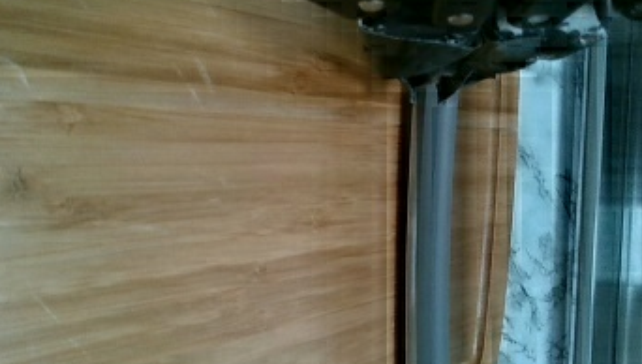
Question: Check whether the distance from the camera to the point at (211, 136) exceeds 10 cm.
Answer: yes

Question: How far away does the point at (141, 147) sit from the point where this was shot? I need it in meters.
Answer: approx. 0.145 m

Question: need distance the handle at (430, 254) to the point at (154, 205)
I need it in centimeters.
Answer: approx. 10.4 cm

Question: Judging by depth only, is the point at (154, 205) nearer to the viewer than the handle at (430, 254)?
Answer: yes

